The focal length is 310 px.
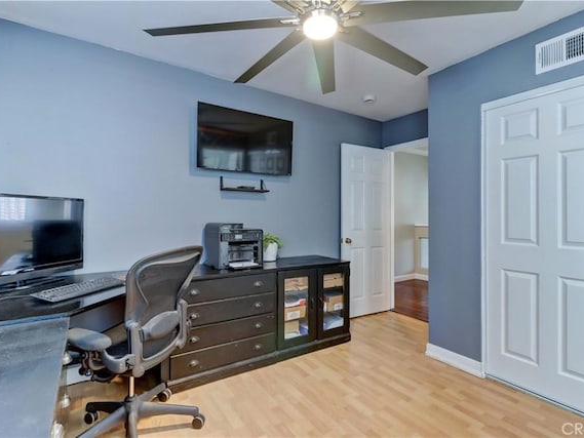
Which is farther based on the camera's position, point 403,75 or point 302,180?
point 302,180

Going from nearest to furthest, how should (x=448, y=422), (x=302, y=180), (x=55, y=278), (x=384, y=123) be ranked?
(x=448, y=422) < (x=55, y=278) < (x=302, y=180) < (x=384, y=123)

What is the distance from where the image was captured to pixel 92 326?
2397 millimetres

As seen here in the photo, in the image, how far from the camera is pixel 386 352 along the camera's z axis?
278 cm

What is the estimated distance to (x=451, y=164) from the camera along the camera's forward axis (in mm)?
2649

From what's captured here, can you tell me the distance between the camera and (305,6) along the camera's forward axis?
60.2 inches

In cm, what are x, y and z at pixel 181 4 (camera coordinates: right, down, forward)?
(-67, -131, 191)

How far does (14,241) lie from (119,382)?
1.24m

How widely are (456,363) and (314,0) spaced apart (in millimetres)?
2771

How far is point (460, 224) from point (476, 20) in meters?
1.48

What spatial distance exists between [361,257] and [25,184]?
10.5ft

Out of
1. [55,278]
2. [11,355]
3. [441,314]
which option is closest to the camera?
[11,355]

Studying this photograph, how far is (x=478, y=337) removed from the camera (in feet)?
7.91

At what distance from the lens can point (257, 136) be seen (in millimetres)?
3041

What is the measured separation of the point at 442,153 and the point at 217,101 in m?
2.11

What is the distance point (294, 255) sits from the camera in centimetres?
341

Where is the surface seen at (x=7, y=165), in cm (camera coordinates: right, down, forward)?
(-189, -36, 212)

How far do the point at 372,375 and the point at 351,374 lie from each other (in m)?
0.16

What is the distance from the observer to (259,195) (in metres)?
3.20

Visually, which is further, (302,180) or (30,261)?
(302,180)

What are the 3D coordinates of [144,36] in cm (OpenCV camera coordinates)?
(-107, -133, 229)

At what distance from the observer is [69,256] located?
2135 millimetres
